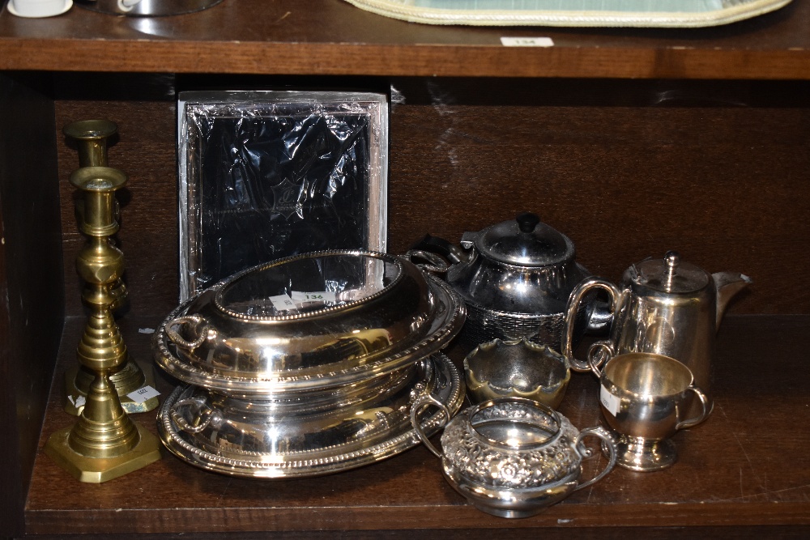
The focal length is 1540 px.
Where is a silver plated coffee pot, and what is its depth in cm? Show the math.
Location: (659, 314)
Opposite edges: (565, 327), (750, 282)
Apparent size = sqrt((750 - 565)^2 + (327 - 282)^2) = 190 px
Physical size ≈ 18.0 cm
Distance from the camera = focal length * physical size / apparent size = 1540 * 18.0 / 190 = 145.9 cm
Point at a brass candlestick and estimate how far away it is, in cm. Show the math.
Location: (100, 349)
Opposite edges: (98, 167), (103, 480)
Apparent size = sqrt((103 - 98)^2 + (480 - 167)^2) = 313 px
Physical size ≈ 27.8 cm
Distance from the camera = focal length * physical size / apparent size = 1540 * 27.8 / 313 = 136.8 cm
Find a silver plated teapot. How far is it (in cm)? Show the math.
Location: (517, 282)
Opposite edges: (421, 241), (606, 322)
Apparent size = sqrt((606 - 421)^2 + (322 - 241)^2) = 202 px
Physical size ≈ 19.8 cm
Distance from the camera = focal length * physical size / apparent size = 1540 * 19.8 / 202 = 151.0 cm
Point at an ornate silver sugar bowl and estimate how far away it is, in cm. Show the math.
Location: (513, 454)
Opposite edges: (422, 441), (611, 467)
Apparent size = sqrt((611 - 422)^2 + (467 - 441)^2) = 191 px
Physical size ≈ 16.6 cm
Distance from the camera = focal length * physical size / apparent size = 1540 * 16.6 / 191 = 133.8 cm
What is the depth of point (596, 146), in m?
1.617
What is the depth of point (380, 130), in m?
1.541
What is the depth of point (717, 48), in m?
1.276
